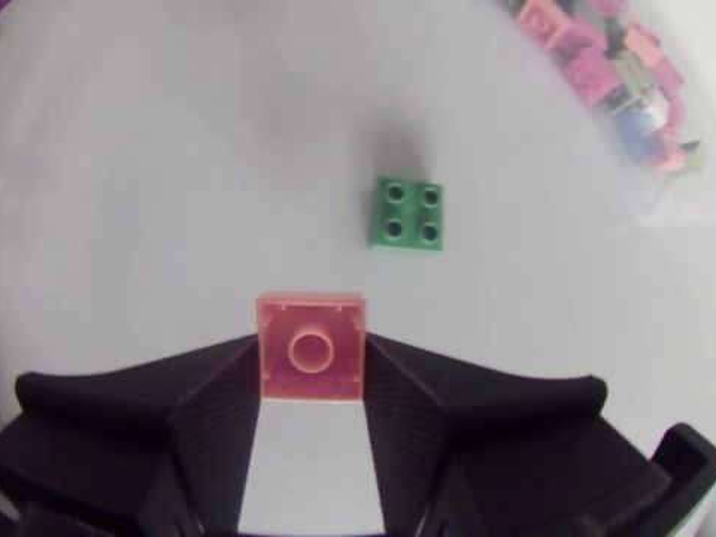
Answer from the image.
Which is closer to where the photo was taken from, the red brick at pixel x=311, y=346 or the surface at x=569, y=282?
The red brick at pixel x=311, y=346

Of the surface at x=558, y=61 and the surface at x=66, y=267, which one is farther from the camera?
The surface at x=558, y=61

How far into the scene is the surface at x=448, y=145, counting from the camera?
17.3 cm

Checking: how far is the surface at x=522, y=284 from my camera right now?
17.2 cm

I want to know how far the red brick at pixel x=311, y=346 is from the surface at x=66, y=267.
17.1 cm

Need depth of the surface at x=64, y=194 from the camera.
15.1 cm

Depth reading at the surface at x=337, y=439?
15.8 cm

